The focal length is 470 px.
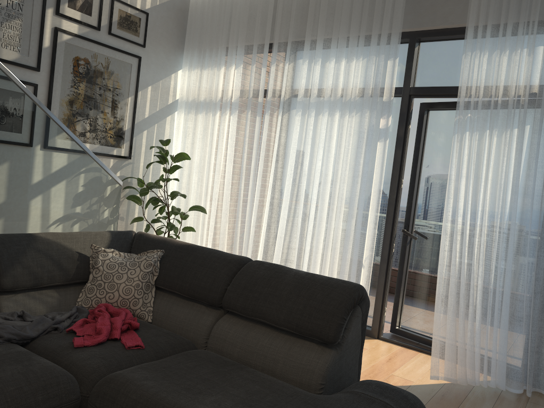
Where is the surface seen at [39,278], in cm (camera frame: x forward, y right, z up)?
(232, -115, -37)

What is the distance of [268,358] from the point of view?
6.83 feet

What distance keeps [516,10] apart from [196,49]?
2.90 meters

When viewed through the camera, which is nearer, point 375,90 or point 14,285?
point 14,285

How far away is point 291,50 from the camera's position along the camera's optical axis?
4.17 meters

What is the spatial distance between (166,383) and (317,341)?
69 cm

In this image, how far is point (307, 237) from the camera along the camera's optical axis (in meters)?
4.00

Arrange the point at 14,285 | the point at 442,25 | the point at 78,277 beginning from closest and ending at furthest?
the point at 14,285 → the point at 78,277 → the point at 442,25

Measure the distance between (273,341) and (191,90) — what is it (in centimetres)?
329

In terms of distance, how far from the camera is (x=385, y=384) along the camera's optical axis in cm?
200

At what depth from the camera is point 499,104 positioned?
3135mm

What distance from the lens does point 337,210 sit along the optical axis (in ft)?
12.5

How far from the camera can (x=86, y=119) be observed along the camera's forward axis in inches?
163

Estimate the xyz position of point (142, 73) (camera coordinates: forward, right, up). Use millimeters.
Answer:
(4572, -1261, 1271)

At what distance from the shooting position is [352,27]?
3787mm

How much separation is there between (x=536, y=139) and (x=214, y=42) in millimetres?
3009

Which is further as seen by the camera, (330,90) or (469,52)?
(330,90)

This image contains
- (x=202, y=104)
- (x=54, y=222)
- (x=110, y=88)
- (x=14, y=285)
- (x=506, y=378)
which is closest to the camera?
(x=14, y=285)

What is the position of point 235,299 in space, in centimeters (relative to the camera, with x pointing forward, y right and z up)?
(229, -18, -46)

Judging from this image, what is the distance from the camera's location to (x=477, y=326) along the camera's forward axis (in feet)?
9.96

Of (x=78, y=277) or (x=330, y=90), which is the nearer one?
(x=78, y=277)

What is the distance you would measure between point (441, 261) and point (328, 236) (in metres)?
0.97

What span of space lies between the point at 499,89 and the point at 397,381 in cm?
209
